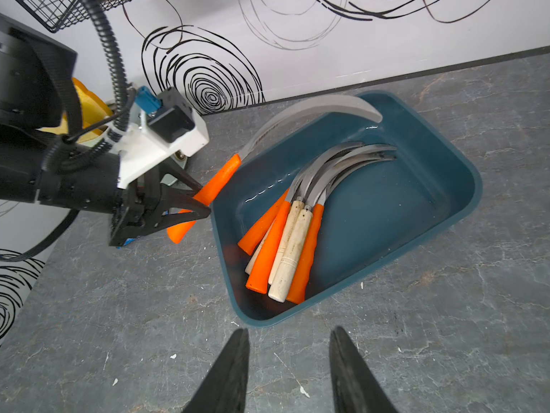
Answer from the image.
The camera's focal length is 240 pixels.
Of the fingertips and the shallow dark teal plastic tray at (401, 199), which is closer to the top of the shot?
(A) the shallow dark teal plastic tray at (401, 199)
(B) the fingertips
(A) the shallow dark teal plastic tray at (401, 199)
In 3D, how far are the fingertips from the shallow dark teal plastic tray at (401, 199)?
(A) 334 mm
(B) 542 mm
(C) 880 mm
(A) 334 mm
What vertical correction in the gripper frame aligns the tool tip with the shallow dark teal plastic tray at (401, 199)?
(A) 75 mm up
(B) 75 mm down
(B) 75 mm down
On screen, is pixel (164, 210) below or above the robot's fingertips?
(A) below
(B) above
(B) above
